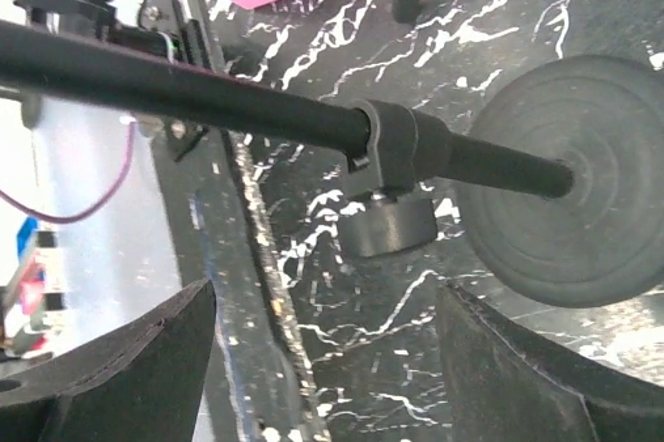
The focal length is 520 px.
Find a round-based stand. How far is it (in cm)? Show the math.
Location: (595, 246)
Edges: (588, 56), (588, 306)
Apparent size = 306 - 56 = 250 px
Real size ≈ 11.5 cm
Depth = focal length * real size / apparent size = 520 * 11.5 / 250 = 23.9 cm
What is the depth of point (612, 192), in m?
0.219
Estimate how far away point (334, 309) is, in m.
0.361
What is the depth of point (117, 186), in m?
0.610
